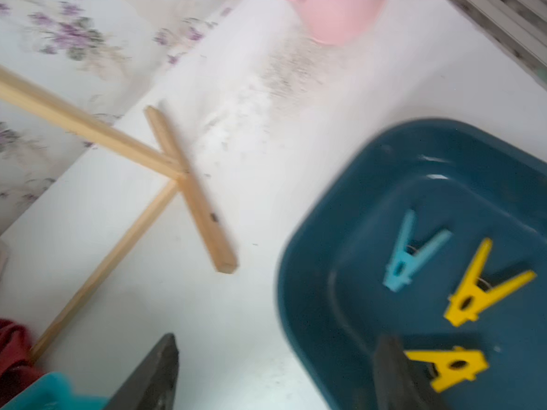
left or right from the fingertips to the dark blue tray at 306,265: right
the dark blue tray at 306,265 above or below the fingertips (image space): above
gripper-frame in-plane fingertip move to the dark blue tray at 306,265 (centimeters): right by 2.3 / down by 7.2
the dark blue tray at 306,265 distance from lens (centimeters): 23.2
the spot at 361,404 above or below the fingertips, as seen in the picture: below
